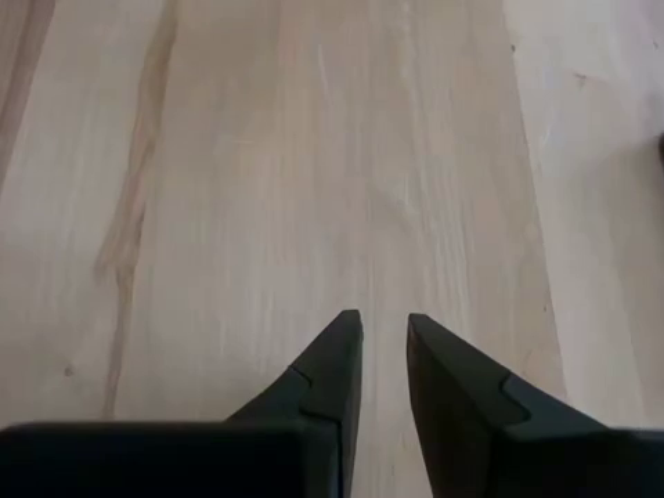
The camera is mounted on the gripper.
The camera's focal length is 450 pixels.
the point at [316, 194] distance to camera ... 195 millimetres.
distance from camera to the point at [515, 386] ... 68 millimetres.
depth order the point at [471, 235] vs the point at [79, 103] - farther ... The point at [471, 235].
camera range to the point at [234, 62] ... 204 millimetres.
